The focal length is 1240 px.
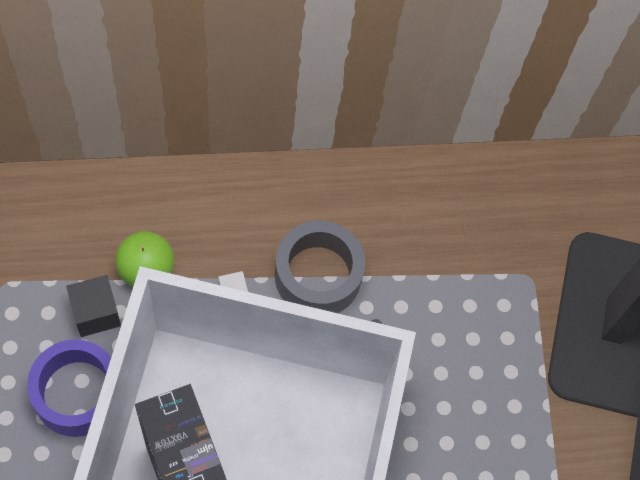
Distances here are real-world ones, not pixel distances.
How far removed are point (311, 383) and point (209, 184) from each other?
28.6cm

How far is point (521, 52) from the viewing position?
1.70 m

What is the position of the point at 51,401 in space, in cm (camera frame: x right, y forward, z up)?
(-30.8, 142.0, -18.6)

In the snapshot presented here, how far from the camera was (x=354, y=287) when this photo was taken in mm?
1447

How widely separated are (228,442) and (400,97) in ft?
2.04

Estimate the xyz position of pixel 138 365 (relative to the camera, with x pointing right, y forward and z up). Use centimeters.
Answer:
(-20.3, 138.3, -14.0)

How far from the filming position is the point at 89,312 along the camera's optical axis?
141.3cm

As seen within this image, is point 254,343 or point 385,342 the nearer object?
point 385,342

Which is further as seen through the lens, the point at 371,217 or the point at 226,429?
the point at 371,217

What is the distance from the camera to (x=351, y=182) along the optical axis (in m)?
1.56

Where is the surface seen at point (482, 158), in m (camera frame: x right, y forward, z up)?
(0.208, 1.581, 0.104)

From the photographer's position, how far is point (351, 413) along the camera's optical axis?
1434mm

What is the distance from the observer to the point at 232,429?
1.42m

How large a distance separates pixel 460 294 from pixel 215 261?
0.30 meters

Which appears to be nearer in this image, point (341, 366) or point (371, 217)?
point (341, 366)

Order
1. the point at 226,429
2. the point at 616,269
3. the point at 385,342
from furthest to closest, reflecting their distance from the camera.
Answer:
the point at 616,269, the point at 226,429, the point at 385,342

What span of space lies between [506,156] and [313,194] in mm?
255

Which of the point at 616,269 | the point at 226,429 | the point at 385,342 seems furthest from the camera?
the point at 616,269

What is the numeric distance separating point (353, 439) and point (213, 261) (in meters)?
0.28

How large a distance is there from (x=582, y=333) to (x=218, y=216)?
0.47 m

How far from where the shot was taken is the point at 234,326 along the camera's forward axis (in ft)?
4.53

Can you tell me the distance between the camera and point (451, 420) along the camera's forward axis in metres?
1.44

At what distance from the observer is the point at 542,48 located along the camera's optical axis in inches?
66.85
